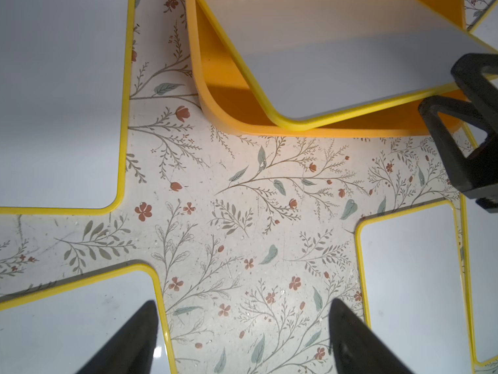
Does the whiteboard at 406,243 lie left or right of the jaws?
Right.
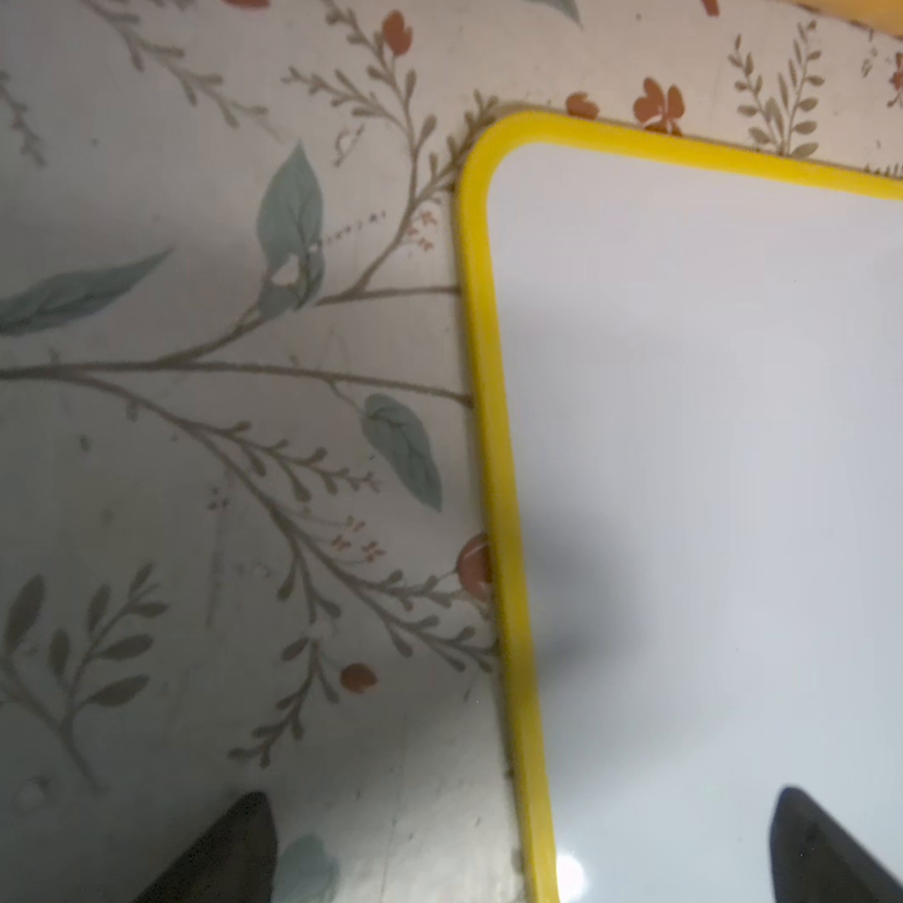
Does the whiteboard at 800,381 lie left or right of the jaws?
Right.
